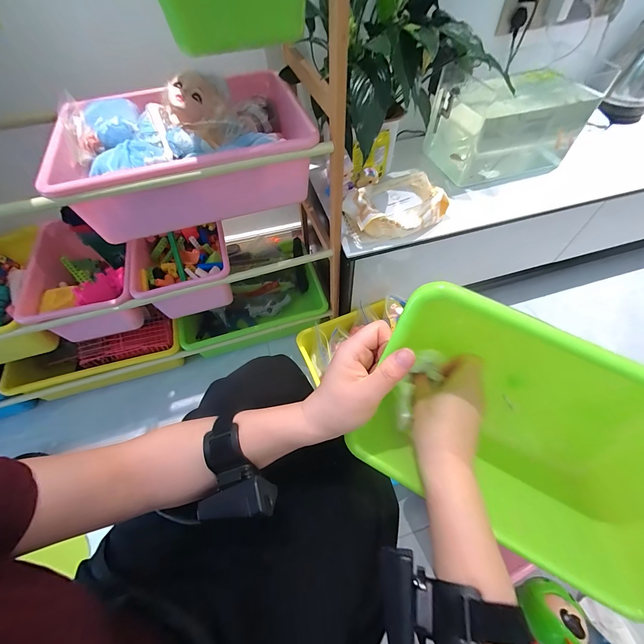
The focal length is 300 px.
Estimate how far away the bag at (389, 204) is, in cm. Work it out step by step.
Endpoints: (347, 225), (443, 189)
Actual span ≈ 21.6 cm
Apparent span = √((443 - 347)² + (225 - 189)²) = 103 px
Depth = focal length · actual span / apparent span = 300 · 21.6 / 103 = 62.9 cm
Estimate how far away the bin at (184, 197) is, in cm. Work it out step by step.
Endpoints: (36, 187), (314, 125)
Actual span ≈ 48.3 cm
Apparent span = √((314 - 36)² + (187 - 125)²) = 285 px
Depth = focal length · actual span / apparent span = 300 · 48.3 / 285 = 50.8 cm
